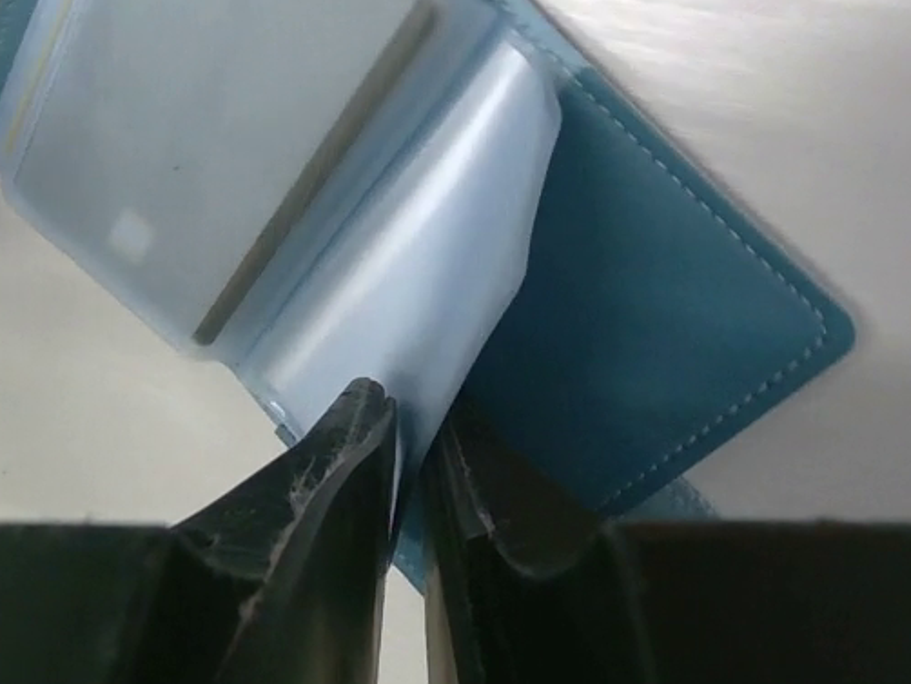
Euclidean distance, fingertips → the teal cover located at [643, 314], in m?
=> 0.047
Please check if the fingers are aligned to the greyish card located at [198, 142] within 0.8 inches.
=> no
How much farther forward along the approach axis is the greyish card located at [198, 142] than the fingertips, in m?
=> 0.038
